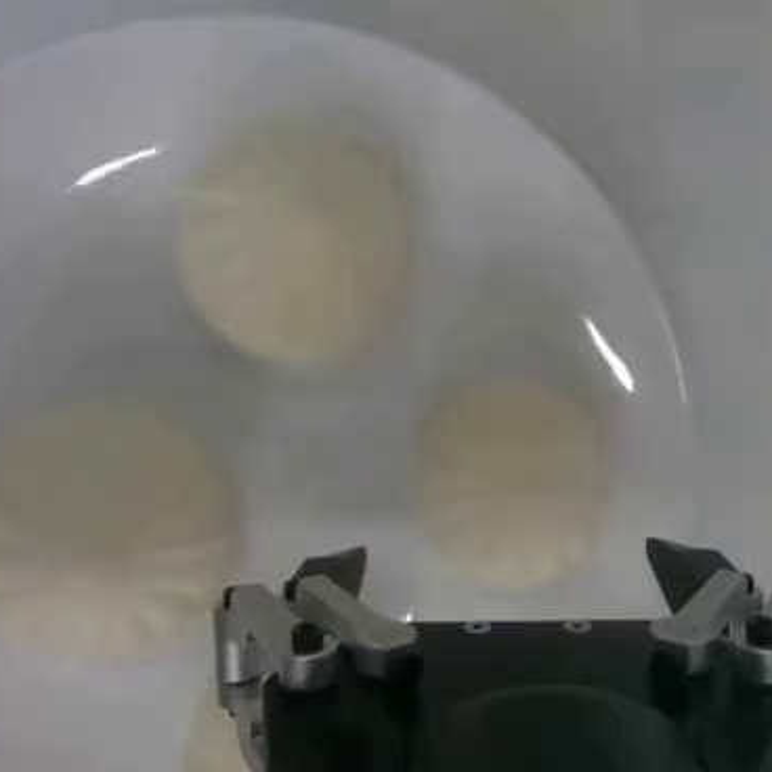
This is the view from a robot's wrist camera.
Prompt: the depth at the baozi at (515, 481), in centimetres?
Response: 28.4 centimetres.

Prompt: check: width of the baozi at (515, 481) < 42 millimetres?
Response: No.

